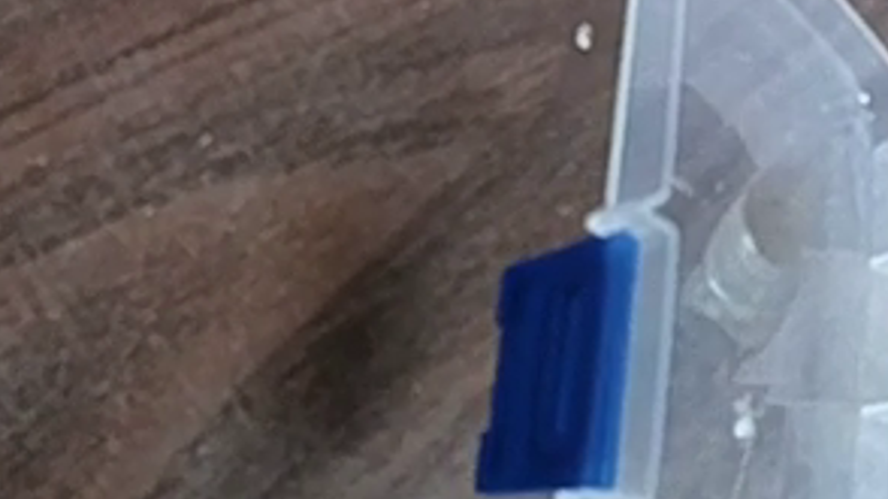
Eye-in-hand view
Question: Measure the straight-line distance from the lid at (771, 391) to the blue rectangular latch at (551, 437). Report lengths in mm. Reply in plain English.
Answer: I get 45 mm.

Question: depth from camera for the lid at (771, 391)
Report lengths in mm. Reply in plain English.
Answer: I'd say 128 mm.

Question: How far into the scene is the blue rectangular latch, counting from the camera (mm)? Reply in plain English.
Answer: 92 mm from the camera.

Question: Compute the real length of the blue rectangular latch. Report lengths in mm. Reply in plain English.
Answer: I'd guess 23 mm.

